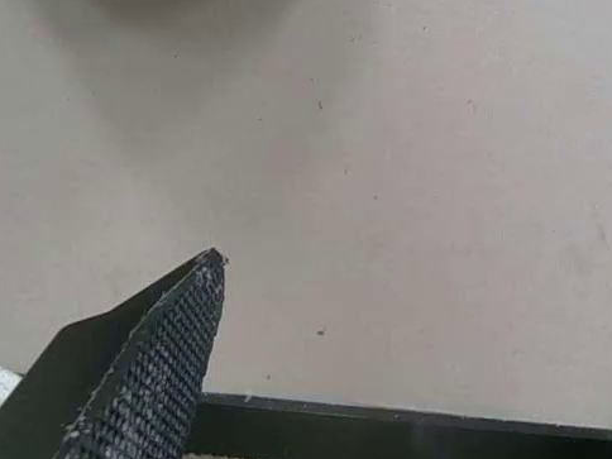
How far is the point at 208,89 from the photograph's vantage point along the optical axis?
48.7cm

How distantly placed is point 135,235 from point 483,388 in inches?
12.50

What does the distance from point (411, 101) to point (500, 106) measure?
0.218ft

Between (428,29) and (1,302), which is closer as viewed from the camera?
(428,29)

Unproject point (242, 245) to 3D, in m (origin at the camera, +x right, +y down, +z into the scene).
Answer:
(-0.050, 0.011, 0.532)

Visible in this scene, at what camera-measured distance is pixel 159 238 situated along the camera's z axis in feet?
1.79

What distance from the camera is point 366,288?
0.52 m

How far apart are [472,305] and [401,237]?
77 mm

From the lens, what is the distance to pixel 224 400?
593 mm

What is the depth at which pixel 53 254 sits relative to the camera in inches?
22.53

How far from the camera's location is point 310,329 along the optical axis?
54.8cm

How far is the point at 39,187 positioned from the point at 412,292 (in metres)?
0.31

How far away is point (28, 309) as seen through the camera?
0.60 m

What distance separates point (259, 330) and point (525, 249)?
23.9 centimetres

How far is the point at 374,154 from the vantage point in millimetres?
476

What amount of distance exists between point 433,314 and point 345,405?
0.370 feet

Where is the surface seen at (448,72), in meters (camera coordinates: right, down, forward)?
(0.105, -0.087, 0.441)

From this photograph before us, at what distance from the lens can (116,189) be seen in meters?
0.54

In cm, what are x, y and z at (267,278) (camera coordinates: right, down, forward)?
(-3.0, 3.2, 53.9)
